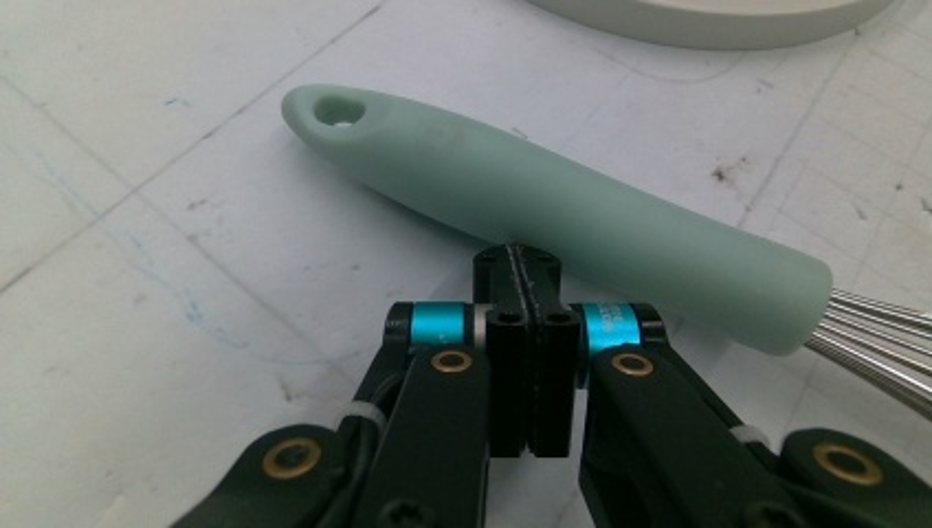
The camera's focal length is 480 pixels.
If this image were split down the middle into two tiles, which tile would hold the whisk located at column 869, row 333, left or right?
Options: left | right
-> right
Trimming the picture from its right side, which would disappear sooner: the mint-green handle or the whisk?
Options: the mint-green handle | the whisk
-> the whisk
